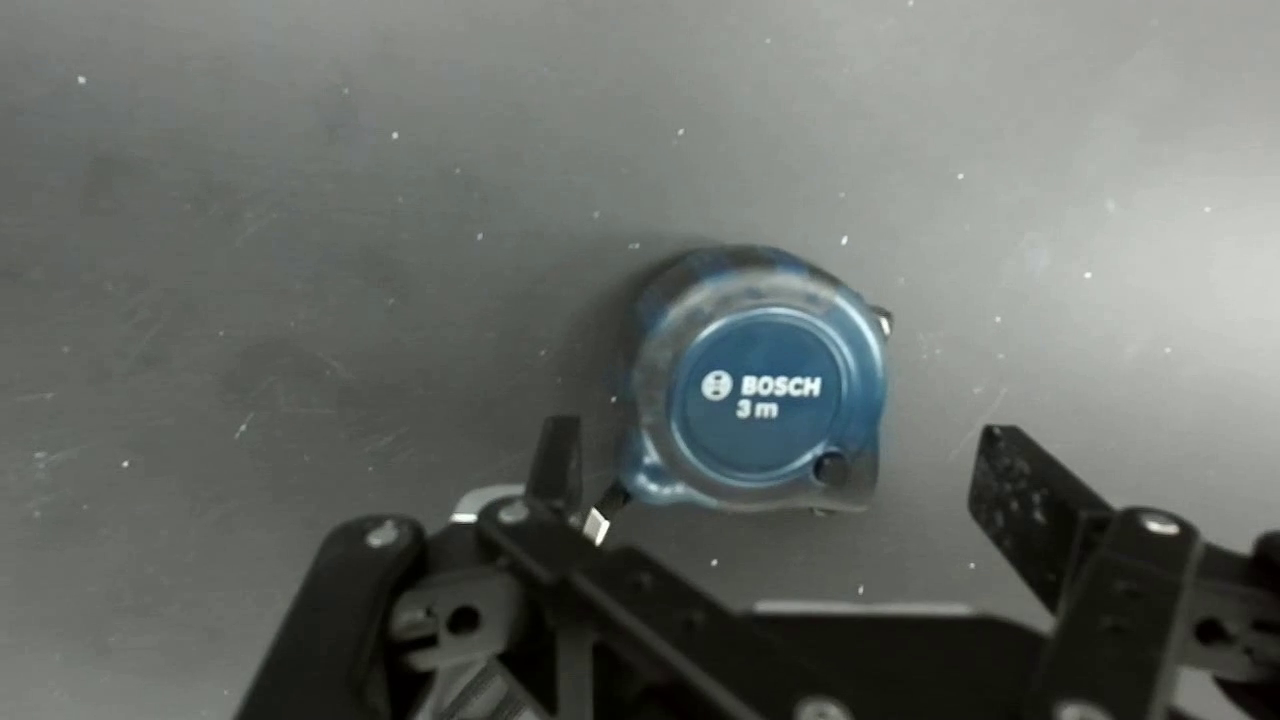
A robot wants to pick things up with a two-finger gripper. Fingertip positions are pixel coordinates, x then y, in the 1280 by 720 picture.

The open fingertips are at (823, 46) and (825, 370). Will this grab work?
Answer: No

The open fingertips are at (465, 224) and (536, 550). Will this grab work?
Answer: No

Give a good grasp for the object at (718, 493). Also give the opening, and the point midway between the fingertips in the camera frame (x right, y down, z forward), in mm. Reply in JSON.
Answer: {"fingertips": [[644, 514], [805, 211]], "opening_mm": 86, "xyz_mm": [20, 1, 184]}

